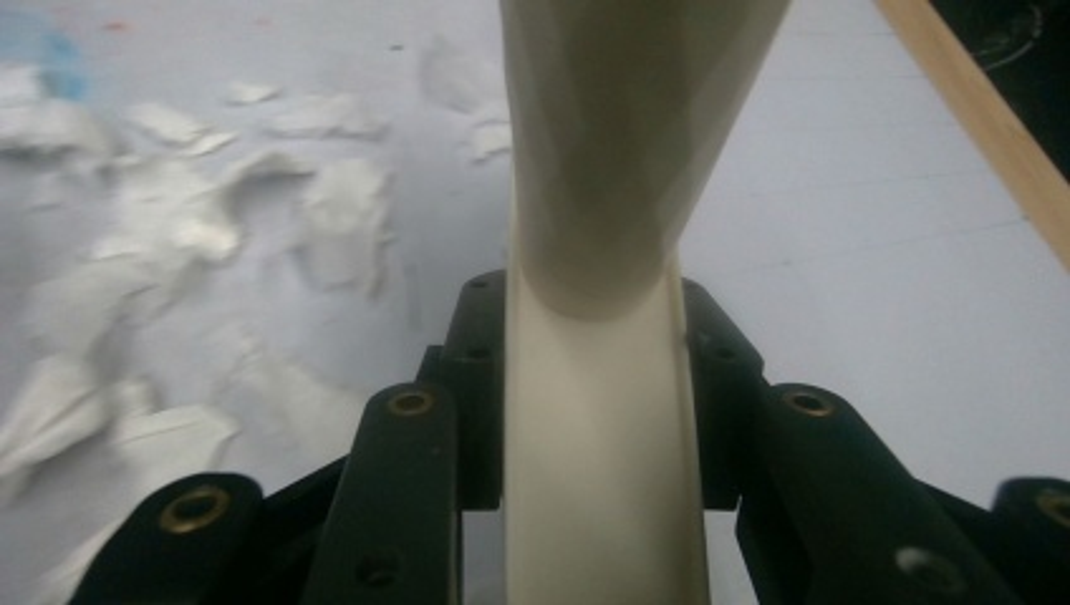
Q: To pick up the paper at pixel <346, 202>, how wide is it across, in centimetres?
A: 2.2
